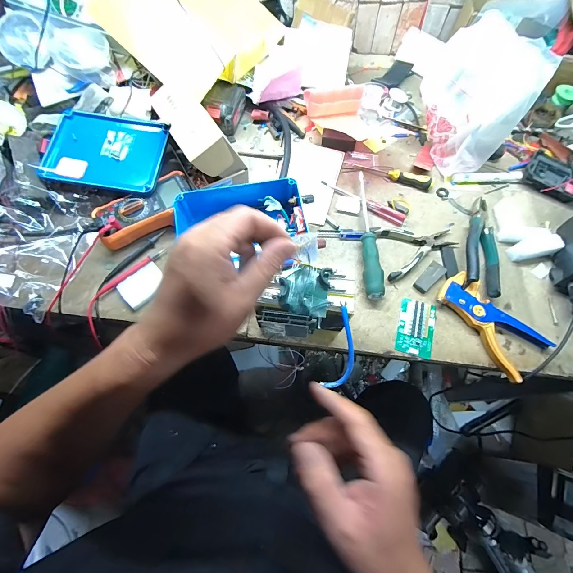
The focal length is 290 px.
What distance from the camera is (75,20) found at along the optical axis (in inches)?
23.18

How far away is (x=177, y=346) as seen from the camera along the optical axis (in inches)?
8.34

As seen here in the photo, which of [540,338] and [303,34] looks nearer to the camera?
[540,338]

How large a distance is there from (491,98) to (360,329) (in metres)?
0.45

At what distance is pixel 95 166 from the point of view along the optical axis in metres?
0.52

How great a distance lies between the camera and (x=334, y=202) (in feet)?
1.81

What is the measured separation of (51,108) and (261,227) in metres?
0.69

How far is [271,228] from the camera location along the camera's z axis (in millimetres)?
231

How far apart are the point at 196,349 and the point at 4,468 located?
192mm

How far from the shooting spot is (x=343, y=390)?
107.9 centimetres

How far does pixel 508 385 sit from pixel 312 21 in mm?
1128

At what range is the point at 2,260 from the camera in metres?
0.47

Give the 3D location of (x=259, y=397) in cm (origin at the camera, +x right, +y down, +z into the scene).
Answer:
(-10.3, 42.3, 108.5)

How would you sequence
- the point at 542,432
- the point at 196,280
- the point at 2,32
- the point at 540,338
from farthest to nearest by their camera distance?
the point at 542,432 > the point at 2,32 > the point at 540,338 > the point at 196,280

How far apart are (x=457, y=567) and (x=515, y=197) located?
1.07 m

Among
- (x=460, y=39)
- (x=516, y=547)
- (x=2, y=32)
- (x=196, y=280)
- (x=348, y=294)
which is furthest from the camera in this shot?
(x=516, y=547)

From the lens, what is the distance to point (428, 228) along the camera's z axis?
1.715ft

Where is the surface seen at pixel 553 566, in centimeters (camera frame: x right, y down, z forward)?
(82.5, 86.4, 88.3)

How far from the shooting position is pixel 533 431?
934 millimetres

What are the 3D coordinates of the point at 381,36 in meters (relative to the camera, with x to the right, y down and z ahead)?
(0.244, -0.644, 0.736)

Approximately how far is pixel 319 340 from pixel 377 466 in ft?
0.75

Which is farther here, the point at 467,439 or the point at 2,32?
the point at 467,439
